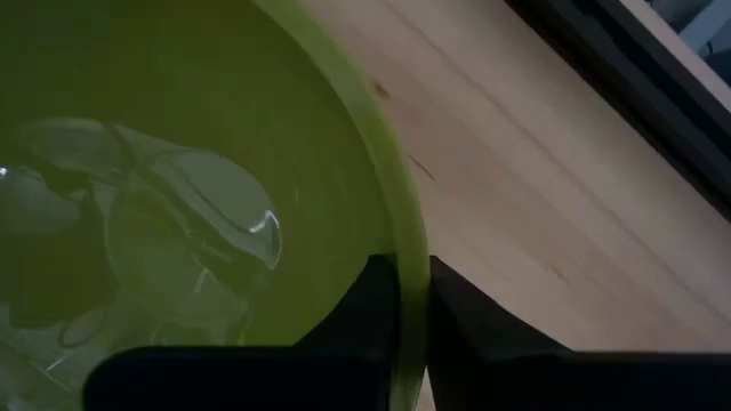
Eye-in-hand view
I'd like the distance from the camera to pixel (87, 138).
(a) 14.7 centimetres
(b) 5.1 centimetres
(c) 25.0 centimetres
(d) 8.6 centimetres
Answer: a
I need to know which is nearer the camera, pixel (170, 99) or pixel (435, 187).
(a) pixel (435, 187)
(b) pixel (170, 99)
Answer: b
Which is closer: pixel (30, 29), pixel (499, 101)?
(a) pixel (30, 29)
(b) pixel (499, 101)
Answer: a
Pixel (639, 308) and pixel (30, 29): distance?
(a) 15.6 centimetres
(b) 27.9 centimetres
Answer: b
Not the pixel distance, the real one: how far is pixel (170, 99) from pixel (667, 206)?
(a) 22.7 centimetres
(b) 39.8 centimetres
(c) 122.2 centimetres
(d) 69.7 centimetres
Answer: a
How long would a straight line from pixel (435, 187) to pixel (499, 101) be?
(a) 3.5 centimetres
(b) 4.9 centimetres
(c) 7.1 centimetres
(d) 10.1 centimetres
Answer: b
